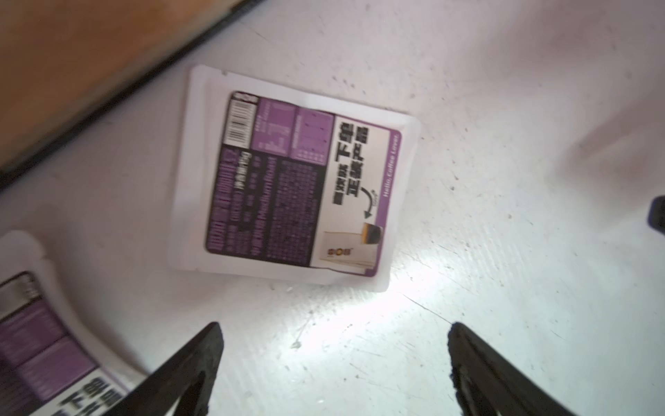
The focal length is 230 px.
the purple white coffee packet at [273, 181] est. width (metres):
0.13
